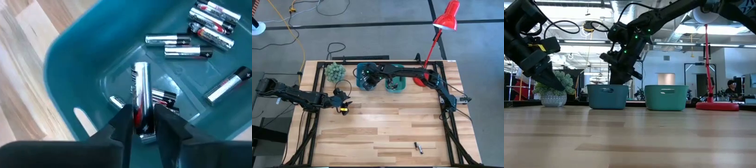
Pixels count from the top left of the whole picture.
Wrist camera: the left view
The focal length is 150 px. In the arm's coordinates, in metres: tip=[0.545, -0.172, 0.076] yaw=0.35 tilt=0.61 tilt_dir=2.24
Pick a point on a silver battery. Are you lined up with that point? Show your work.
Silver battery: at (140, 97)
Spot straight below the gripper: (142, 111)
Error right in the picture ≈ 0.001 m
Error up in the picture ≈ 0.008 m
Picture right, in the arm's axes = (cos(yaw), sin(yaw)) = (cos(0.35), sin(0.35)) = (0.939, 0.343)
Picture up, in the arm's axes = (-sin(yaw), cos(yaw)) = (-0.343, 0.939)
Move = error right × picture right + error up × picture up = 0.001 × (0.939, 0.343) + 0.008 × (-0.343, 0.939) = (-0.002, 0.008) m
New position = tip + move = (0.545, -0.172) + (-0.002, 0.008) = (0.543, -0.164) m
Length of the move = √((-0.002)² + 0.008²) = 0.008 m
Lined up (within 0.02 m)? 0.008 < 0.02, so yes
